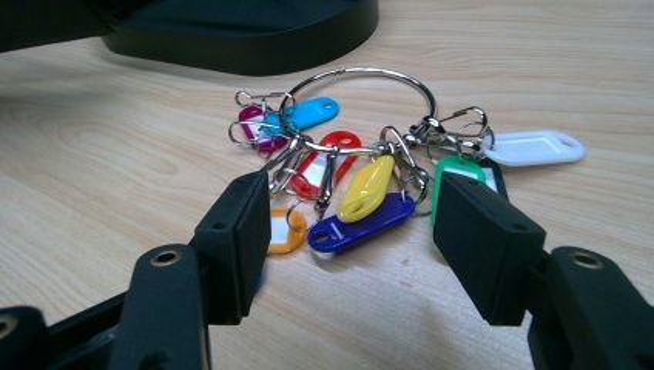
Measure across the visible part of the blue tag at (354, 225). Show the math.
True size: about 4.6 cm
Edge pixels: (311, 243), (414, 202)
Size in the image = sqrt((414 - 311)^2 + (243 - 202)^2) = 111 px
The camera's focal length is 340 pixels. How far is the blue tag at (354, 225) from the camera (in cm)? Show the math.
Distance from the camera = focal length * true size / size in the image = 340 * 4.6 / 111 = 14.1 cm
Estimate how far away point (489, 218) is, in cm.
7.5
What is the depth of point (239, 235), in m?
0.072
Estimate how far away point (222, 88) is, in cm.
24.0
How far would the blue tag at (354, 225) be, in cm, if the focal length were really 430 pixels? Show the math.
Distance from the camera = focal length * true size / size in the image = 430 * 4.6 / 111 = 17.8 cm
